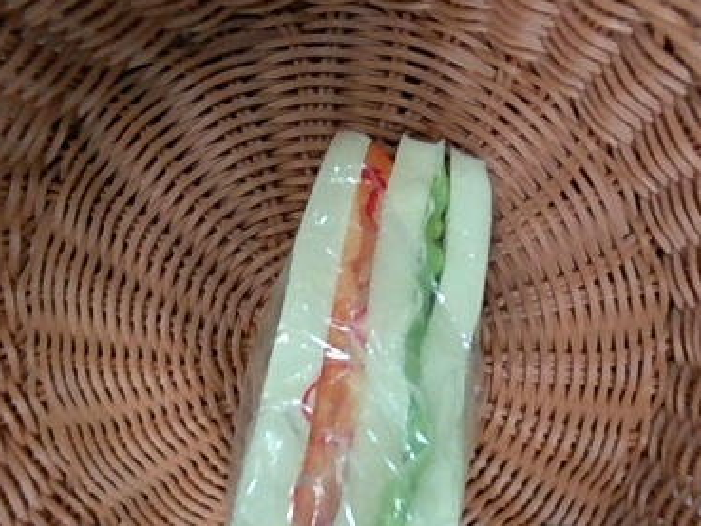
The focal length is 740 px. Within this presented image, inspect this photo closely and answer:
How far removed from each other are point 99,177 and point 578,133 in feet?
0.503

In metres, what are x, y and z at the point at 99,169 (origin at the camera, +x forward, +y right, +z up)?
(0.245, -0.080, 0.030)

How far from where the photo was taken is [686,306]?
22.4 centimetres

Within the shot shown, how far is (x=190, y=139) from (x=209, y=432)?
0.100 m

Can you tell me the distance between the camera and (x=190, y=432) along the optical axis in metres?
0.262

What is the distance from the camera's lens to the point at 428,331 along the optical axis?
19.6 centimetres

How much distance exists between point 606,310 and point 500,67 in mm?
85

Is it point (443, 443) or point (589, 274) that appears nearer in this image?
point (443, 443)

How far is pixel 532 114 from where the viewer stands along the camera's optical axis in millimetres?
224

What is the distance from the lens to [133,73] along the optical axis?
0.235 meters

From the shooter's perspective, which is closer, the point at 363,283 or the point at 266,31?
the point at 363,283

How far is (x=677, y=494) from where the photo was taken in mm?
225

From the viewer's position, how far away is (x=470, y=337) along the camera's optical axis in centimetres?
20.3

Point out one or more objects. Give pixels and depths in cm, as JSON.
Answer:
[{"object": "wrapped triangular sandwich", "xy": [365, 449], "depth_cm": 18.8}]

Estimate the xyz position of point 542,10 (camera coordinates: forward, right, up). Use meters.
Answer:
(0.202, 0.054, 0.071)

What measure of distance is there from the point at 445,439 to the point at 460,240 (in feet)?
0.178

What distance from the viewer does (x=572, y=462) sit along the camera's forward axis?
0.244 m

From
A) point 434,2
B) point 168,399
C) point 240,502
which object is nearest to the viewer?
point 240,502
